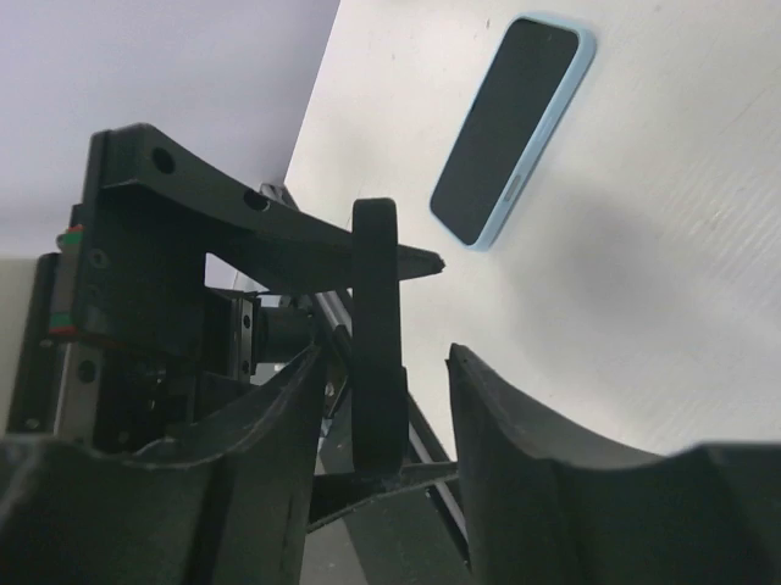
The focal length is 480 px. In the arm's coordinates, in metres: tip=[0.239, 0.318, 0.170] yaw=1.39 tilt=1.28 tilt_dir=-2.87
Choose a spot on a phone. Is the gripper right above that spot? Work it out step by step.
Phone: pixel (543, 57)
Where the gripper would land: (650, 361)
Offset right in the picture ≈ -0.040 m
Offset up in the picture ≈ 0.186 m
Picture right, in the arm's axes = (cos(yaw), sin(yaw)) = (cos(1.39), sin(1.39)) = (0.180, 0.984)
Picture up, in the arm's axes = (-sin(yaw), cos(yaw)) = (-0.984, 0.180)
Move = offset right * picture right + offset up * picture up = -0.040 * (0.180, 0.984) + 0.186 * (-0.984, 0.180) = (-0.190, -0.006) m
Goal = tip + move = (0.239, 0.318) + (-0.190, -0.006) = (0.049, 0.312) m
Length of the move = sqrt((-0.190)^2 + (-0.006)^2) = 0.190 m
Lined up (within 0.02 m)? 0.190 >= 0.02, so no
